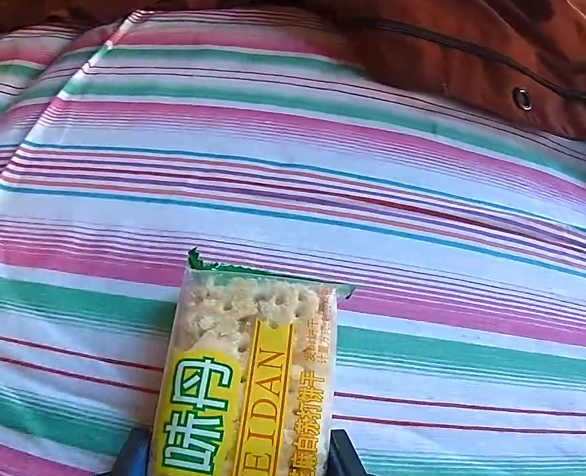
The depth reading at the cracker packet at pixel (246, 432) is 0.10 m.
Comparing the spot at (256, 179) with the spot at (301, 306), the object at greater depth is the spot at (256, 179).
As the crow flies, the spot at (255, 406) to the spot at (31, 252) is 0.11 m.
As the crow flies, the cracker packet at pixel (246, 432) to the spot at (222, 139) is 0.14 m.
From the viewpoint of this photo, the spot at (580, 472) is 0.12 m away.
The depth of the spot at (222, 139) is 0.20 m.
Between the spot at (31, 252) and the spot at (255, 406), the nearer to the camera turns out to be the spot at (255, 406).
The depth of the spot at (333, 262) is 0.16 m.
